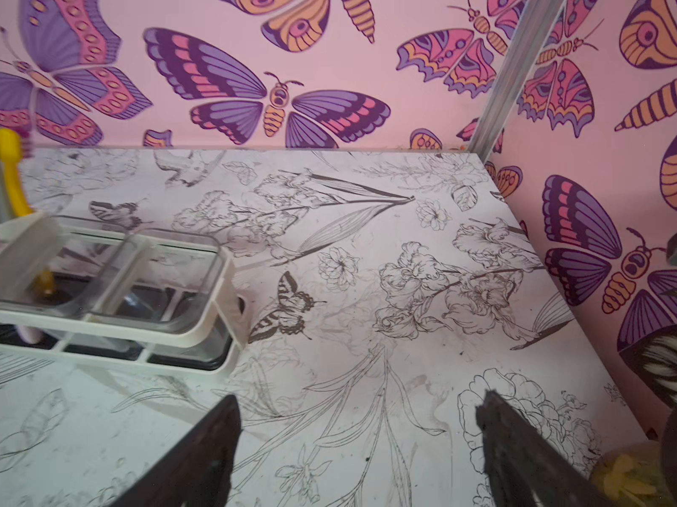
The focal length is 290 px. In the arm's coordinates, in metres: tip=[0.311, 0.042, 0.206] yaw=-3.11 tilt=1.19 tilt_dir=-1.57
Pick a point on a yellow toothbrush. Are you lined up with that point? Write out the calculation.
Yellow toothbrush: at (22, 210)
Where the gripper would land if it went straight down: (344, 477)
Error right in the image ≈ -0.273 m
Error up in the image ≈ 0.149 m
Image right, in the arm's axes = (cos(yaw), sin(yaw)) = (cos(-3.11), sin(-3.11)) = (-1.000, -0.032)
Image up, in the arm's axes = (-sin(yaw), cos(yaw)) = (0.032, -1.000)
Move = error right × image right + error up × image up = -0.273 × (-1.000, -0.032) + 0.149 × (0.032, -1.000) = (0.278, -0.140) m
Goal = tip + move = (0.311, 0.042) + (0.278, -0.140) = (0.589, -0.098) m
Distance to move = √(0.278² + (-0.140)²) = 0.311 m
Lined up (within 0.02 m)? 0.311 ≥ 0.02, so no
